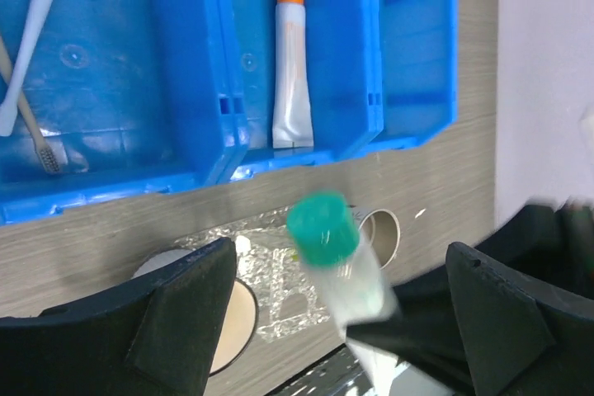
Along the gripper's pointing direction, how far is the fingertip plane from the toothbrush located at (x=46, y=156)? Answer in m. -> 0.117
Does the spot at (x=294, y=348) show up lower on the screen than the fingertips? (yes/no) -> Yes.
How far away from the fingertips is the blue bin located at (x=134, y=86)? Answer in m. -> 0.272
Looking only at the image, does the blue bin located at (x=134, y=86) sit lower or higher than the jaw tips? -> Higher.
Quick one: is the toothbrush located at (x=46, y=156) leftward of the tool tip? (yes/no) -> Yes.
